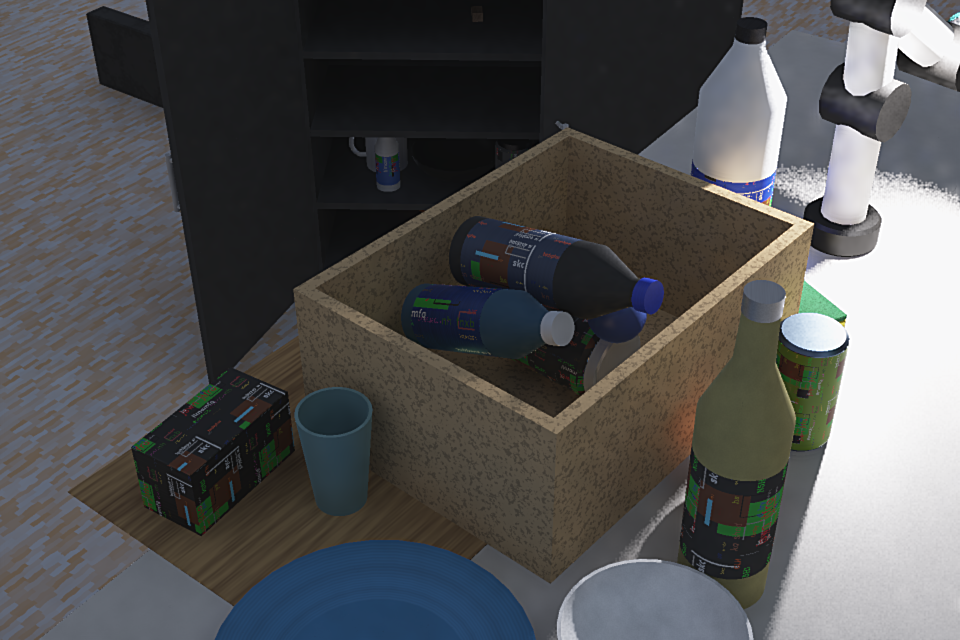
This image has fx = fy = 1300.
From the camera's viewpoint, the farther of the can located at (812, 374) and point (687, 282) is point (687, 282).
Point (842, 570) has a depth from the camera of 1122 mm.
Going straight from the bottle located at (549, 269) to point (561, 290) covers 23 mm.
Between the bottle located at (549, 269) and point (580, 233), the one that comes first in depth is the bottle located at (549, 269).
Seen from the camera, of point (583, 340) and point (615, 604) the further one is point (583, 340).
